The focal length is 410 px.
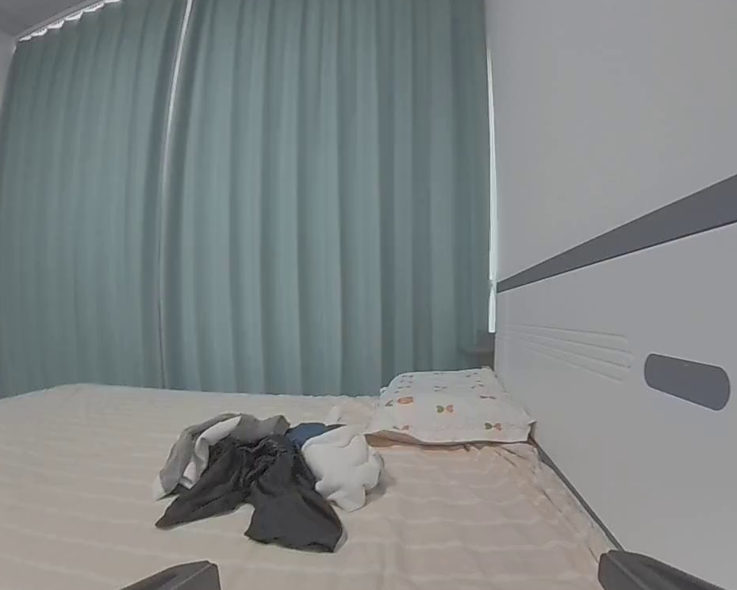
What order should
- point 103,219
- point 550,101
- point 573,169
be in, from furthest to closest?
point 103,219 > point 550,101 > point 573,169

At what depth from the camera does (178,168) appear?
85.22 inches

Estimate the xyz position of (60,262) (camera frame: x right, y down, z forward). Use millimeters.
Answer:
(-1920, -258, 2260)

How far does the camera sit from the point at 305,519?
0.56m

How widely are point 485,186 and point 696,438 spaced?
177.6 centimetres

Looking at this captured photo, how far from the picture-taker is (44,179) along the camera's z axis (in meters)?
2.31

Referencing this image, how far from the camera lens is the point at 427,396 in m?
1.07

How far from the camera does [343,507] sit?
25.19 inches

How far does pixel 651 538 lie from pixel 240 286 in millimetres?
2011

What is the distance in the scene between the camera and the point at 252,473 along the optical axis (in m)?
0.71

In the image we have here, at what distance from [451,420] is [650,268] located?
0.66 meters

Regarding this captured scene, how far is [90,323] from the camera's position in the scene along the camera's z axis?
87.17 inches

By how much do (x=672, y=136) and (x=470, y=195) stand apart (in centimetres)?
159.7

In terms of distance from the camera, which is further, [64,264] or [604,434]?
[64,264]

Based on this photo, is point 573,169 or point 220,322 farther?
point 220,322

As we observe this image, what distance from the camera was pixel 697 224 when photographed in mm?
340

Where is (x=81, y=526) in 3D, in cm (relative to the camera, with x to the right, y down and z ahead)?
(-47.6, 35.4, 52.2)

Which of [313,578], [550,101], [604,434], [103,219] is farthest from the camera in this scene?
[103,219]

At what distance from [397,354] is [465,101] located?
1.31 meters

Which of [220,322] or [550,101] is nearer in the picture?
[550,101]

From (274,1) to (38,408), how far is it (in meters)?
2.35

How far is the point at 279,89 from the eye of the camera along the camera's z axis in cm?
209.2

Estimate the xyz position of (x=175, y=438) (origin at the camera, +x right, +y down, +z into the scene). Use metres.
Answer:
(-0.535, 0.376, 1.026)
